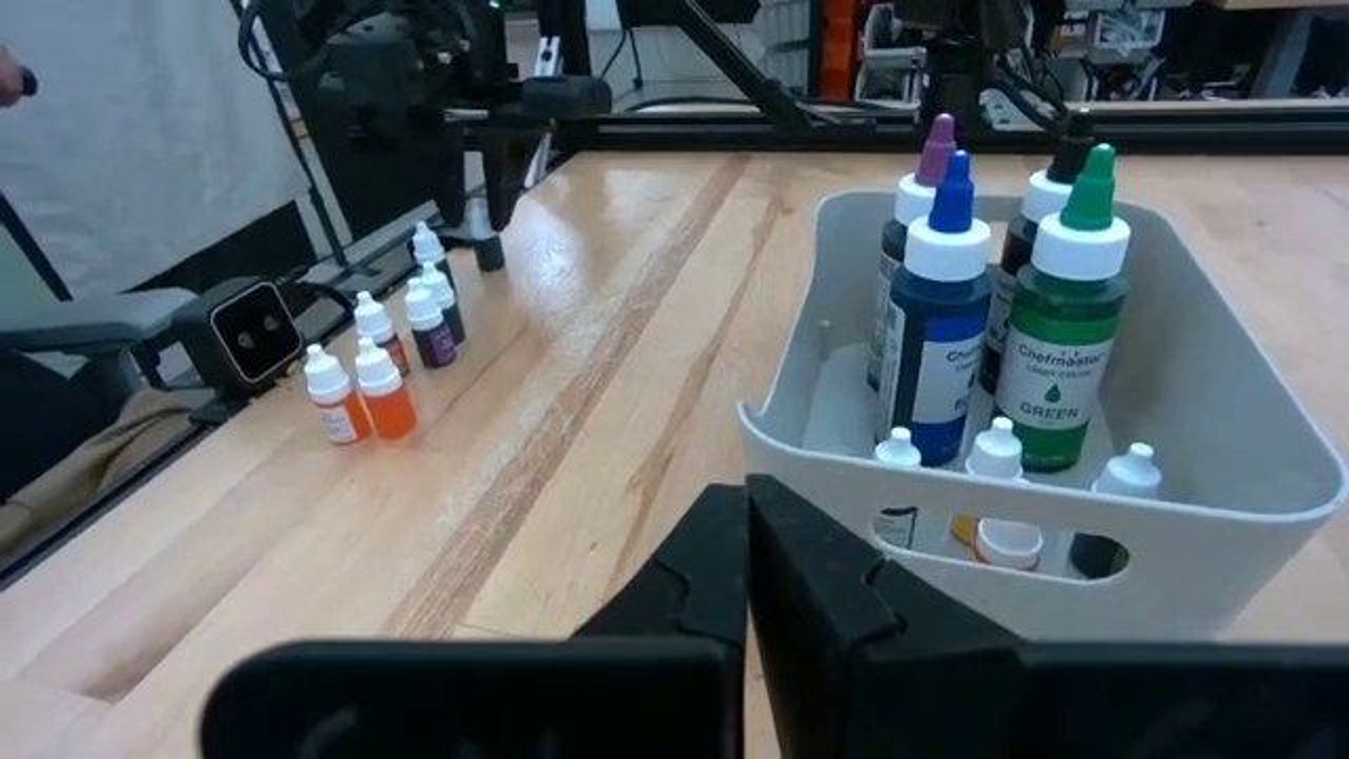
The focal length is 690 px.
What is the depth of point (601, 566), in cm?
24.9
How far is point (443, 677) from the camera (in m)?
0.036
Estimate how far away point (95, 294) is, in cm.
176.3
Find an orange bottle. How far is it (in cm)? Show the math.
Location: (386, 393)
Edge pixels: (364, 337), (401, 438)
Size in pixels = √((401 - 364)² + (438 - 337)²) = 108 px
Real size ≈ 5.0 cm
Depth = focal length · real size / size in pixels = 690 · 5.0 / 108 = 31.9 cm
